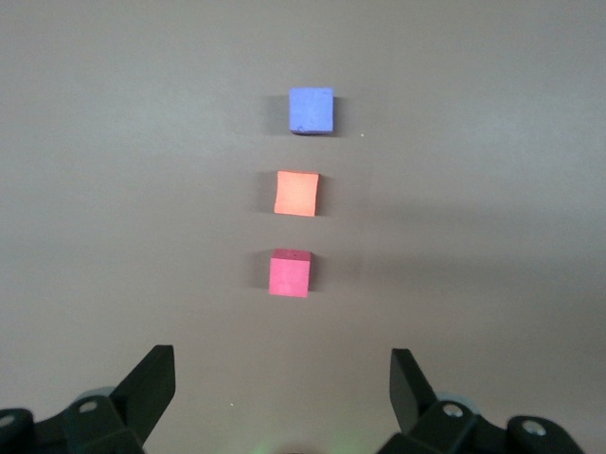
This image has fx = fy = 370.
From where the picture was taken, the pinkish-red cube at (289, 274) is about 0.564 metres away.
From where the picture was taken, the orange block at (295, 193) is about 0.541 metres away.
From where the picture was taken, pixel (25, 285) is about 0.634 metres away.
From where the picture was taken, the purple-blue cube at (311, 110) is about 0.516 metres away.
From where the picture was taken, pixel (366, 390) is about 0.664 metres away.
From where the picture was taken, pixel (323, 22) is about 0.544 metres away.
